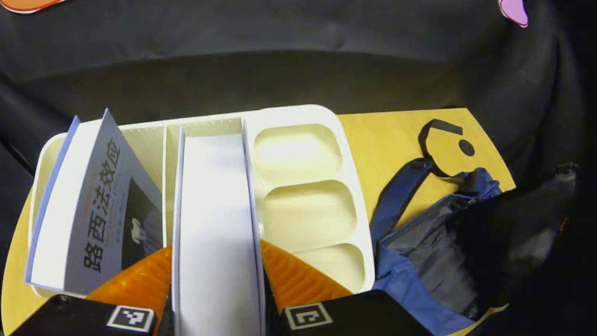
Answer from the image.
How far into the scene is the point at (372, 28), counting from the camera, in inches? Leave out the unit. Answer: 14.0
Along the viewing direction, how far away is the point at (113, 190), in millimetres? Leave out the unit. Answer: 144
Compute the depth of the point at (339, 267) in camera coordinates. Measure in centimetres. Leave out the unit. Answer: 20.4
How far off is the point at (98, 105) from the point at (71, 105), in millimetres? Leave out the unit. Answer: 65
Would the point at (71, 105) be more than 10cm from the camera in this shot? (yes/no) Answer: yes
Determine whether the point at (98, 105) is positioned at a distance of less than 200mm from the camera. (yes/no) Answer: no
